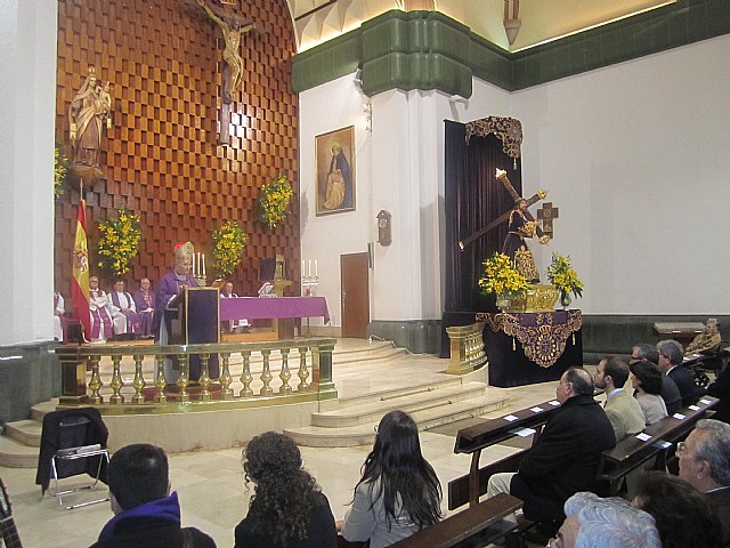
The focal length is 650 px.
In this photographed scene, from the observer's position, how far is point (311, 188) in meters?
14.3

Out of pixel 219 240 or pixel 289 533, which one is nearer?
pixel 289 533

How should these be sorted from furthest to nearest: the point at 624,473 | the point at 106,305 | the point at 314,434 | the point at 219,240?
the point at 219,240
the point at 106,305
the point at 314,434
the point at 624,473

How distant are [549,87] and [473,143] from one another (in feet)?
9.53

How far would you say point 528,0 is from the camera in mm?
14047

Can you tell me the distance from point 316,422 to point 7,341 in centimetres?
333

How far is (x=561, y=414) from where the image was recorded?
3.53m

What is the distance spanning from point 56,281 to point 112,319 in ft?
3.42

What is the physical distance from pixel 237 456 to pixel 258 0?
10.9 m

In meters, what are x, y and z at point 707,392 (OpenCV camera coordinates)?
(2.91, 1.00, 5.53)

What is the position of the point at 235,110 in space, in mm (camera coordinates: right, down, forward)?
(-2656, -3358, 13383)

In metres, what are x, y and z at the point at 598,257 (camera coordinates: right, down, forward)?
(4.65, -0.33, 13.00)

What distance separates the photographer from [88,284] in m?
9.15

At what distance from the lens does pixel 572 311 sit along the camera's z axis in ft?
36.3

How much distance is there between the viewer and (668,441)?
4008 millimetres

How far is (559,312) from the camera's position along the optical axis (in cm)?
1074

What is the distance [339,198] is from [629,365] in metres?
9.45

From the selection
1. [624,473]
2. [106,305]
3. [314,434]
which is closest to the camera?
[624,473]

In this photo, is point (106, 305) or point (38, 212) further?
point (106, 305)

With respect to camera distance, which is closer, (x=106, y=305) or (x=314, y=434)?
(x=314, y=434)

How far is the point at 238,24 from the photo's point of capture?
13.0 metres

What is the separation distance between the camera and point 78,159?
1048 centimetres

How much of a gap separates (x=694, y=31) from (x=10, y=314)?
11.8m
